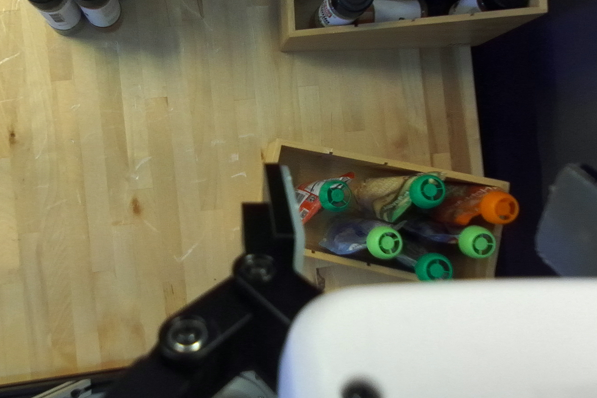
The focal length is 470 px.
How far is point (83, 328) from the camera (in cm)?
58.1
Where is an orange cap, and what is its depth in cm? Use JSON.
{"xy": [499, 205], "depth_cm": 45.0}
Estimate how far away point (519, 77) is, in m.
0.757
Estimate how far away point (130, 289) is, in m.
0.587
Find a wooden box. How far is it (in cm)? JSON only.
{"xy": [472, 32], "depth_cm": 56.0}
